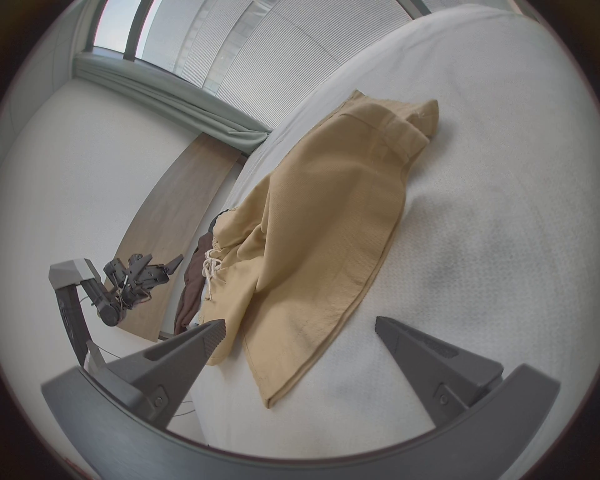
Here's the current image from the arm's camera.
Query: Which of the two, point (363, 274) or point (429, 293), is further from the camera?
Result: point (363, 274)
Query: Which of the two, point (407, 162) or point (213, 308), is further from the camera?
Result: point (213, 308)
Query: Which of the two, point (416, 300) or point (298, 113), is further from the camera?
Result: point (298, 113)
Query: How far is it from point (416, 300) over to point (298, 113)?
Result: 31 inches
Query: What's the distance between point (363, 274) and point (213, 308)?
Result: 12 inches
